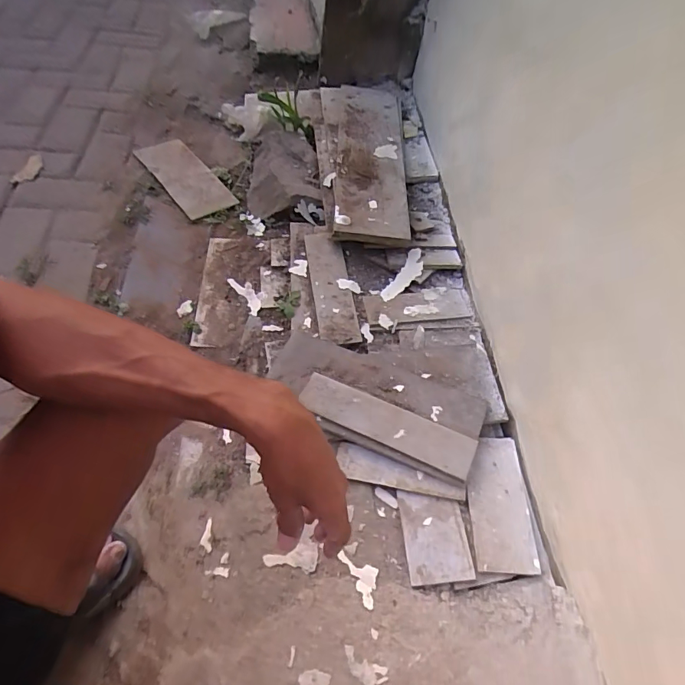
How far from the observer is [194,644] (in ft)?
1.89

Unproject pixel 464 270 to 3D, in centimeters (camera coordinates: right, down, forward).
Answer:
(25.3, -15.0, 94.3)

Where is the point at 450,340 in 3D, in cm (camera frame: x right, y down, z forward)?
(19.9, -0.4, 84.0)

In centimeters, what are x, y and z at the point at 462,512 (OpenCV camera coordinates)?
(17.4, 24.7, 65.9)

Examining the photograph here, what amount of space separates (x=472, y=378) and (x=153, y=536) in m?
0.55

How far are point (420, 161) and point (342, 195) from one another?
0.968 feet

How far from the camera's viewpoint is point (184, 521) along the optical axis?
0.66 meters

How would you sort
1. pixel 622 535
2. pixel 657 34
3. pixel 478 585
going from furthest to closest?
pixel 478 585 → pixel 622 535 → pixel 657 34

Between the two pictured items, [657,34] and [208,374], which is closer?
[208,374]

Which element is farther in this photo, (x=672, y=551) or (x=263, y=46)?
(x=263, y=46)

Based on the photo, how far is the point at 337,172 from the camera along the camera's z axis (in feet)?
3.42

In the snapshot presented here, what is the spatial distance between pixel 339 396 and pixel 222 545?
0.28 meters

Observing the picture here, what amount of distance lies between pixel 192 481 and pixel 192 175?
82.7 centimetres

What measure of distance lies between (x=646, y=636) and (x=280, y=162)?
3.685 ft

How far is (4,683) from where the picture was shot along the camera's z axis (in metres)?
0.37

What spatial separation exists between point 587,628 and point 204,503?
53.9 cm

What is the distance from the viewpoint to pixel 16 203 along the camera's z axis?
3.408ft

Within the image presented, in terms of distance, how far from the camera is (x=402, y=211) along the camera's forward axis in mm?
974

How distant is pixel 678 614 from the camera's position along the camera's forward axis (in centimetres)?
46.1

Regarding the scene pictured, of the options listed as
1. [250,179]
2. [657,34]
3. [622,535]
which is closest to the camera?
[657,34]

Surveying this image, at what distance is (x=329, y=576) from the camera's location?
617mm

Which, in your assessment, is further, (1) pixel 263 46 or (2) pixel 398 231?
(1) pixel 263 46

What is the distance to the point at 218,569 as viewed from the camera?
625mm
